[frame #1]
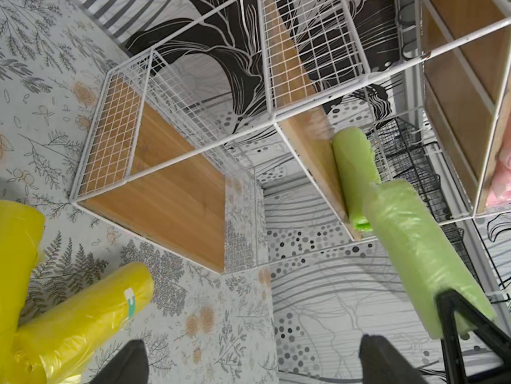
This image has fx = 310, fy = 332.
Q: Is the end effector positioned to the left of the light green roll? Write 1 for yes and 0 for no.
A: 1
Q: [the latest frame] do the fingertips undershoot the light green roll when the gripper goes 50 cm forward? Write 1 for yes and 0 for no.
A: 0
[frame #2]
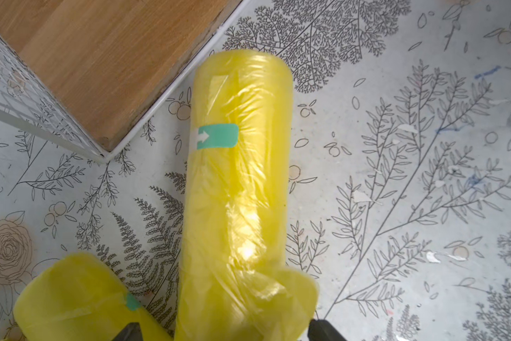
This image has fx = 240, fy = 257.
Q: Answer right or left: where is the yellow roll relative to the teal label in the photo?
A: left
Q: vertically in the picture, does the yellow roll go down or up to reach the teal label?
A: up
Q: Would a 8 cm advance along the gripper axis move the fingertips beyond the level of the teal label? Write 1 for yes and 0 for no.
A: 1
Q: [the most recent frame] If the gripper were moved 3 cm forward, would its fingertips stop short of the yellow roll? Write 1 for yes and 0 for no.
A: 0
